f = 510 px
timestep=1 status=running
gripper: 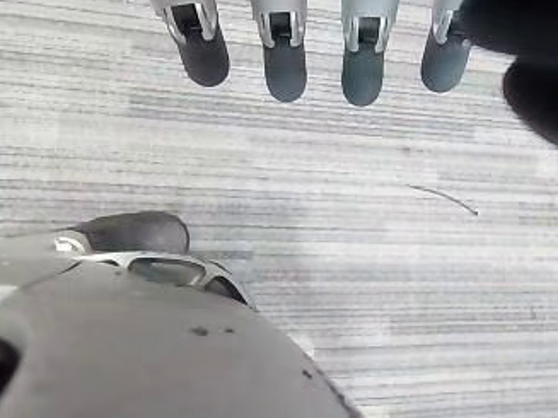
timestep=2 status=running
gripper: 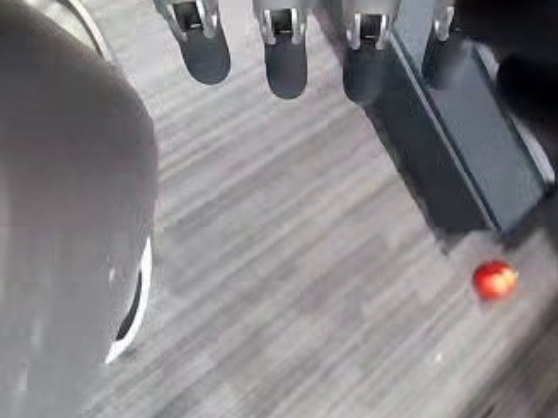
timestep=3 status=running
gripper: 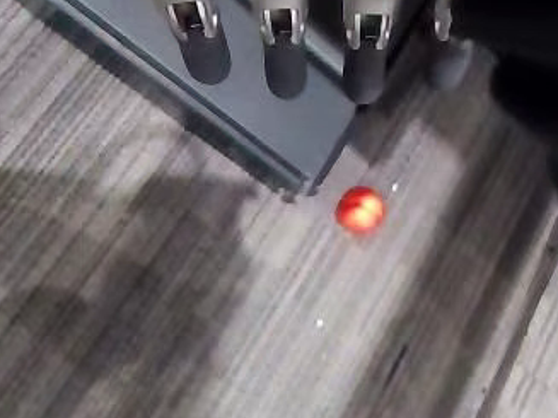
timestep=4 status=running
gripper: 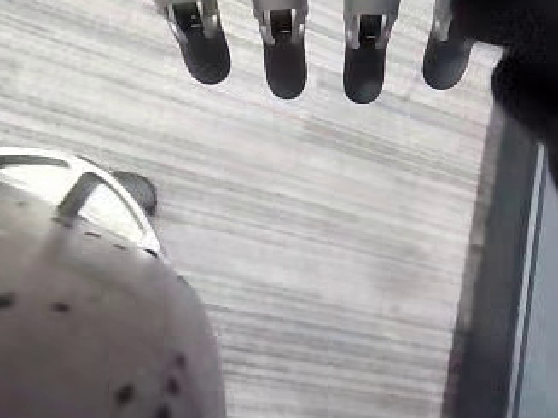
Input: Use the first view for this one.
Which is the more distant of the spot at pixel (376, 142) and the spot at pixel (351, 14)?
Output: The spot at pixel (376, 142)
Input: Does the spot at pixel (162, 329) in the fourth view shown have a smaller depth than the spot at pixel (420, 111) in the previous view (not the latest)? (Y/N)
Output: Y
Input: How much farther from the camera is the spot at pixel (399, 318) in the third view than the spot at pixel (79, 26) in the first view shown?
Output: 14.6 centimetres
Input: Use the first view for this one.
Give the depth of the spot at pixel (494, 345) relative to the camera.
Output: 64.1 centimetres
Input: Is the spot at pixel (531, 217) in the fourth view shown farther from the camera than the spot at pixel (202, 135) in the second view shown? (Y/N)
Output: N
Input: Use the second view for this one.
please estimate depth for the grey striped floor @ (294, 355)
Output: 70.1 centimetres
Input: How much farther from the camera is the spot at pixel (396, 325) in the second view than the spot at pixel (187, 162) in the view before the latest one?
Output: 13.8 centimetres
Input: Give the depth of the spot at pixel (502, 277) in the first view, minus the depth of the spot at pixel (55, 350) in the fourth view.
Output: 52.3 centimetres
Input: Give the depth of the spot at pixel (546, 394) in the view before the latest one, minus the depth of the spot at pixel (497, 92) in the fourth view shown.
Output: 71.5 centimetres
